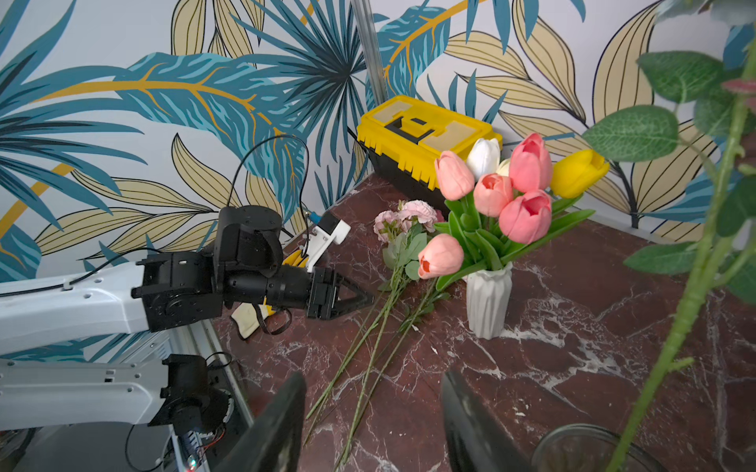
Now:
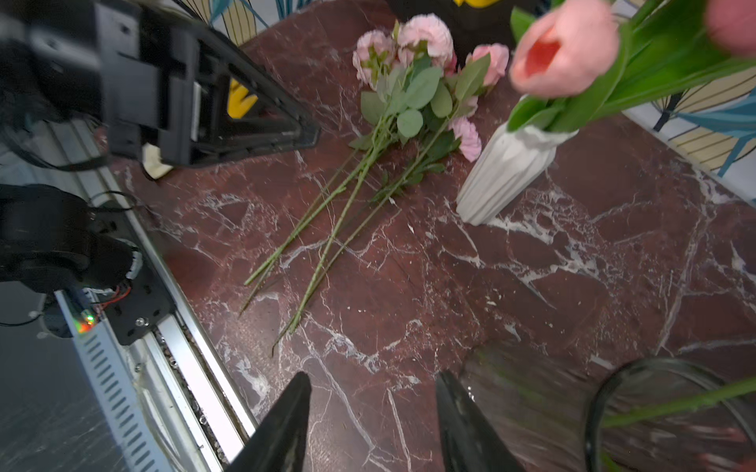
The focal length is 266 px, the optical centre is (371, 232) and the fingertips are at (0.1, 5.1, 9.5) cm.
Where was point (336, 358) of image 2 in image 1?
out of view
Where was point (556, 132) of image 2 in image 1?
[496, 270]
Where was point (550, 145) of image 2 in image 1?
[498, 277]
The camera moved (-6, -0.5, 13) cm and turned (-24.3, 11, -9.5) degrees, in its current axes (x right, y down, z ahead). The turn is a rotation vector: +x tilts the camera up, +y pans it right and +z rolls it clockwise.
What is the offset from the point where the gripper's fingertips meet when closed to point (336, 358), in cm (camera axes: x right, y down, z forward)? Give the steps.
In image 1: out of view, so can't triangulate
Depth by eye ≈ 33.9 cm
Right of the camera ≈ -4.4 cm
Down from the camera ≈ 15.0 cm
From the fingertips = (right, down, depth) - fingertips = (-4.4, 15.0, 33.9) - (0.1, 5.1, 9.5) = (-4.5, 9.9, 24.4) cm
Between the fingers? no
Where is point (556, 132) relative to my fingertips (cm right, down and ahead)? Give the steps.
In image 1: (496, 270)
Lens distortion: small
Corrected for the turn = (496, 270) rotated by (24.3, -11, 9.5) degrees = (441, 172)
Parallax in x = 441 - 556 = -115 px
Pixels from centre = 441 - 371 = 70 px
Depth = (focal length × move right - pixels from centre × move ahead) / parallax = (266 × (-6) - 70 × 13) / (-115) = (-1596 - 910) / (-115) = -2506 / (-115) = 21.8 cm
Right of the camera ≈ 15.2 cm
Down from the camera ≈ -7.7 cm
From the fingertips = (right, down, depth) - fingertips = (15.2, -7.7, 21.8) - (0.1, 5.1, 9.5) = (15.1, -12.8, 12.3) cm
Between the fingers? no
